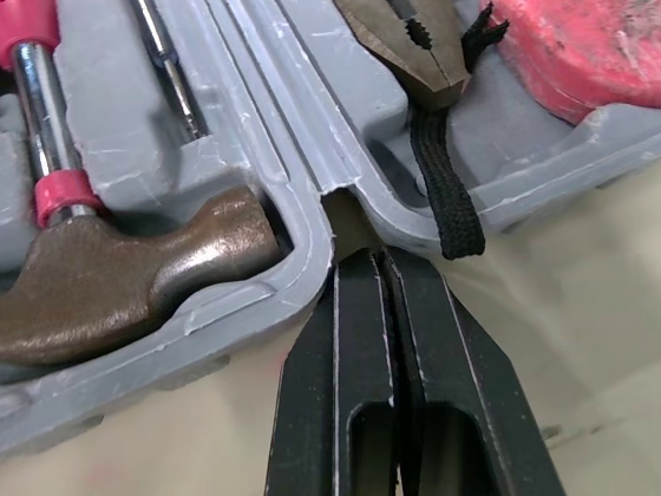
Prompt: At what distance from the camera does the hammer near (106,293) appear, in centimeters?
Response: 8.3

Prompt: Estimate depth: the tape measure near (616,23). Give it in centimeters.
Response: 10.0

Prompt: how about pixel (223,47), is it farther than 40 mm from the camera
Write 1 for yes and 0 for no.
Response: 1

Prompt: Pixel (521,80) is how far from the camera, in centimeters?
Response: 11.0

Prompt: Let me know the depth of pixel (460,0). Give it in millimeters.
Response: 118

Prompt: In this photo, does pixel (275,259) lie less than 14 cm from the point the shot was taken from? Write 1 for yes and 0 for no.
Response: 1

